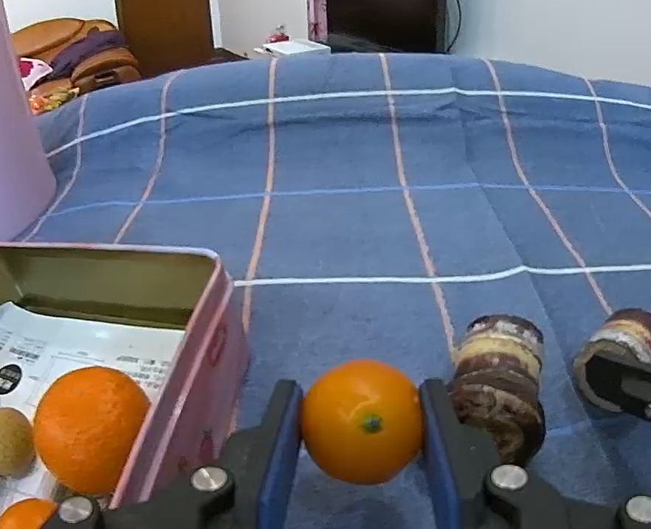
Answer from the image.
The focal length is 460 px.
[request] what depth is the spot at [404, 506] at
I need it in cm.
[reply] Around 13.1 cm
[request] Distance of the spot at [150, 465] from the lens in cm?
[reply] Around 10.6 cm
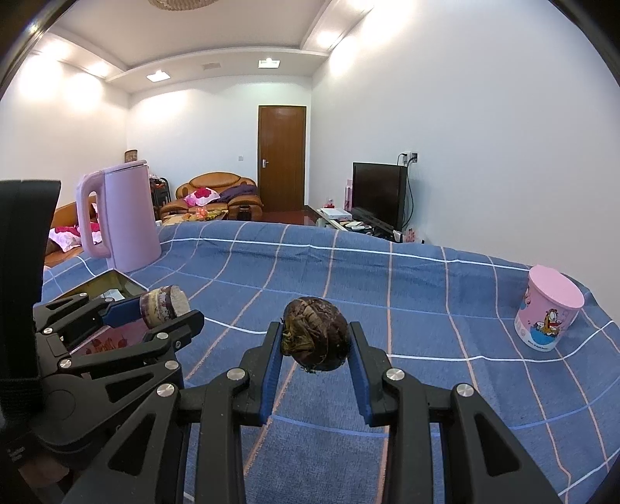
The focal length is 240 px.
[request] what depth is the spot at [170, 96] at
I need it in cm.
[reply] Around 292.4 cm
[request] Distance of the spot at [427, 181] from the lens in cm?
[reply] Around 134.5 cm
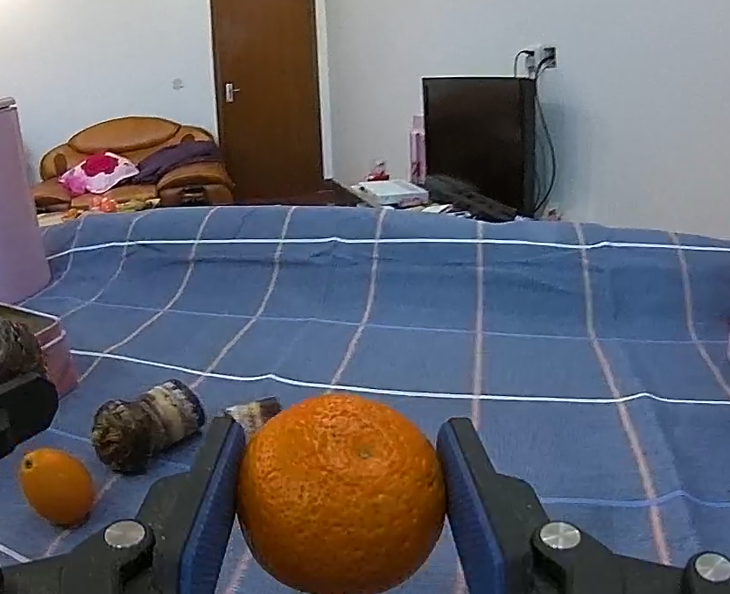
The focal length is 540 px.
[request] what depth is the spot at [550, 563] at
I need it in cm.
[reply] Around 7.0 cm
[request] Distance of the spot at [10, 463] from the lens in cm?
[reply] Around 24.9 cm
